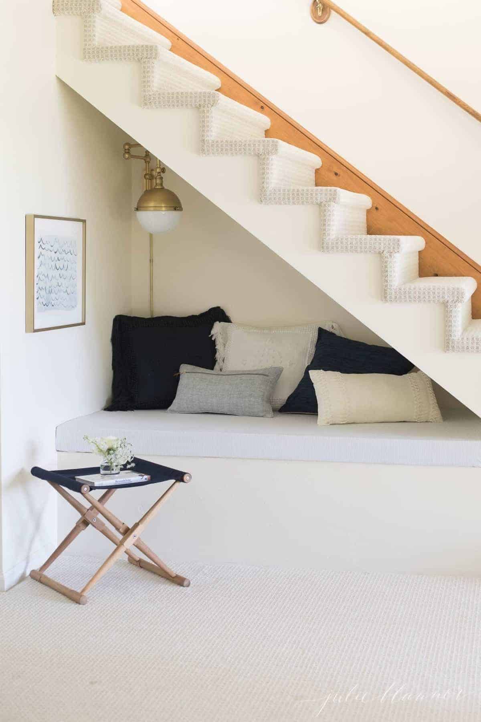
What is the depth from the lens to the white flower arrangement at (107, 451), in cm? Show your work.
Edges: (85, 436), (132, 466)
Physical size parallel to the image plane: about 23.8 cm
Apparent size = sqrt((132 - 85)^2 + (466 - 436)^2) = 56 px
Focal length: about 860 px
Distance from the camera = focal length * physical size / apparent size = 860 * 23.8 / 56 = 365.5 cm
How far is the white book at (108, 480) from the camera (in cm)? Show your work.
Edges: (80, 483), (149, 476)
Physical size parallel to the image plane: about 28.8 cm
Apparent size = sqrt((149 - 80)^2 + (483 - 476)^2) = 69 px
Distance from the camera = focal length * physical size / apparent size = 860 * 28.8 / 69 = 359.0 cm
